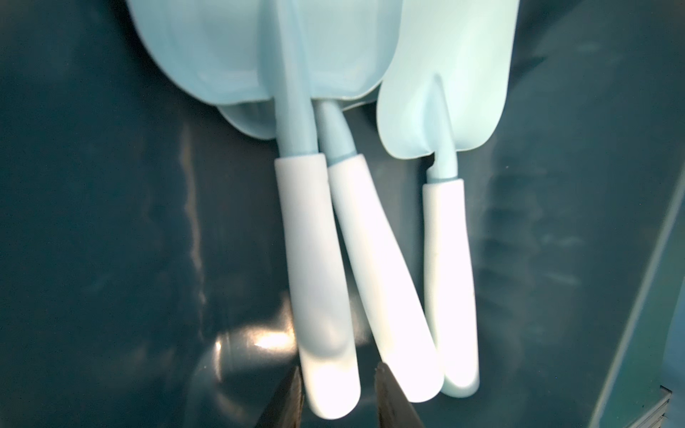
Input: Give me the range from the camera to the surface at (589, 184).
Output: The camera is 9.7 cm from the surface at (589, 184).
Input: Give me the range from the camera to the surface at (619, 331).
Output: The camera is 9.1 cm from the surface at (619, 331).
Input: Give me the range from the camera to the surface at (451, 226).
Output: The camera is 11.0 cm from the surface at (451, 226).
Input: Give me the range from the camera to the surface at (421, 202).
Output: The camera is 11.7 cm from the surface at (421, 202).
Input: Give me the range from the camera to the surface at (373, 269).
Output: The camera is 9.6 cm from the surface at (373, 269).
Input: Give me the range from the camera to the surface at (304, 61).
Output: The camera is 7.7 cm from the surface at (304, 61).
